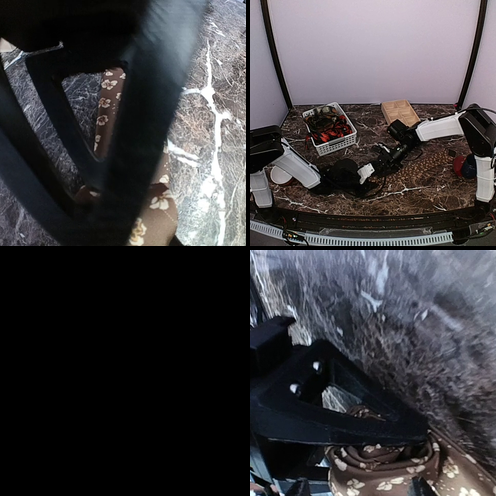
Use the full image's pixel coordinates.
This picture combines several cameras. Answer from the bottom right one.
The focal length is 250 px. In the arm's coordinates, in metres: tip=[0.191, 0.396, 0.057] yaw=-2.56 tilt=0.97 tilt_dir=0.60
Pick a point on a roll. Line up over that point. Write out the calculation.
Roll: pixel (384, 479)
Where the gripper would land: (419, 453)
Error right in the image: about 0.000 m
Error up in the image: about -0.004 m
Image right, in the arm's axes = (cos(yaw), sin(yaw)) = (cos(-2.56), sin(-2.56)) = (-0.836, -0.549)
Image up, in the arm's axes = (-sin(yaw), cos(yaw)) = (0.549, -0.836)
Move = error right * image right + error up * image up = 0.000 * (-0.836, -0.549) + (-0.004) * (0.549, -0.836) = (-0.002, 0.003) m
Target = tip + move = (0.191, 0.396) + (-0.002, 0.003) = (0.189, 0.399) m
Length of the move = sqrt((-0.002)^2 + 0.003^2) = 0.004 m
Lined up before the move (within 0.02 m)? 0.004 < 0.02, so yes
